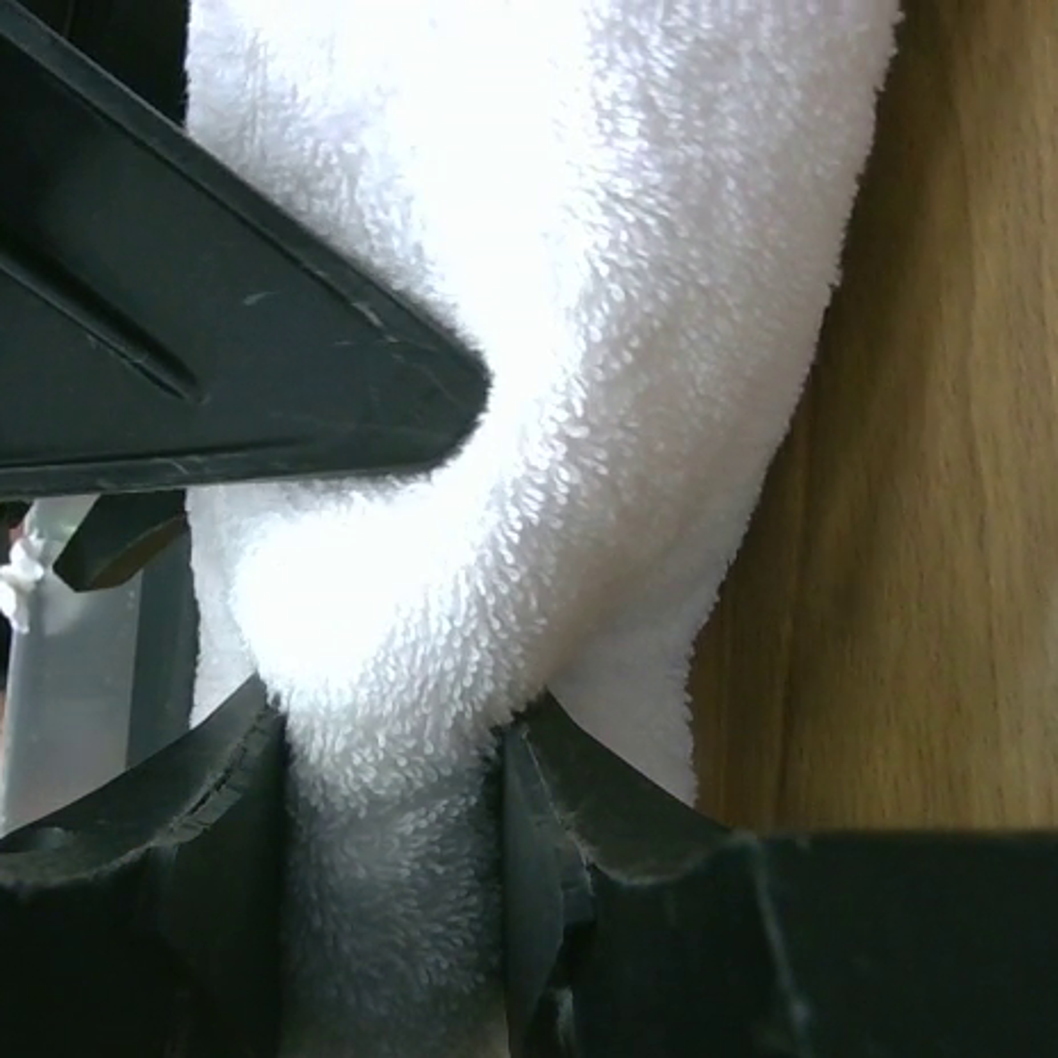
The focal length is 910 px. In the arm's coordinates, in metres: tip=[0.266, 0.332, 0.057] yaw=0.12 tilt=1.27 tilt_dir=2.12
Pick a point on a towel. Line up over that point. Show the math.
Towel: at (607, 183)
Where the gripper would land: (564, 674)
Offset right in the image ≈ 0.062 m
Offset up in the image ≈ 0.051 m
Image right, in the arm's axes = (cos(yaw), sin(yaw)) = (cos(0.12), sin(0.12)) = (0.993, 0.120)
Image up, in the arm's axes = (-sin(yaw), cos(yaw)) = (-0.120, 0.993)
Move = offset right × image right + offset up × image up = 0.062 × (0.993, 0.120) + 0.051 × (-0.120, 0.993) = (0.055, 0.058) m
New position = tip + move = (0.266, 0.332) + (0.055, 0.058) = (0.321, 0.390) m
Distance to move = √(0.055² + 0.058²) = 0.080 m
Lined up already (within 0.02 m)? 0.080 ≥ 0.02, so no
